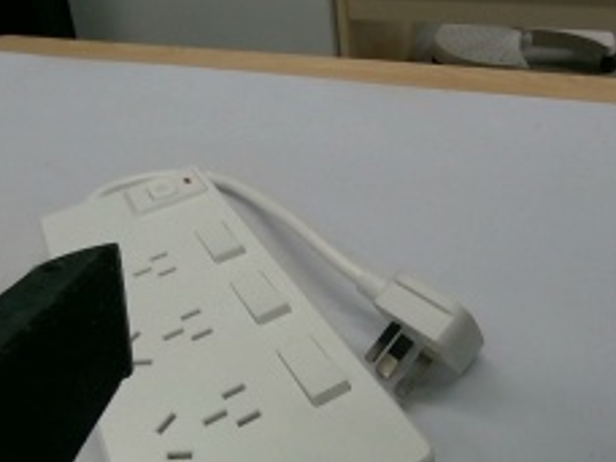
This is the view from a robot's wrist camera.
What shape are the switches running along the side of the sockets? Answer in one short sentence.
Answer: The switches are rectangular.
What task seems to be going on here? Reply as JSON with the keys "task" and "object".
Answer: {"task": "possibly reaching toward or handling an object on a table", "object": "white power strip"}
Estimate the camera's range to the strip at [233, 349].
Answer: around 21.2 cm
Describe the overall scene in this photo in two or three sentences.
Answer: A white power strip with several sockets and rocker switches lies on a pale tabletop, with its cord curling around to a plug beside it. A dark gripper finger reaches in from the left edge. Behind the table's wooden edge, some blurry furniture and other items can be seen.
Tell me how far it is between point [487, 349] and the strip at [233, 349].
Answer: around 9.9 cm
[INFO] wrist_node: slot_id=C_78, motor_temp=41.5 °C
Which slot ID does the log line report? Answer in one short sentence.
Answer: The log line reports slot ID C_78.
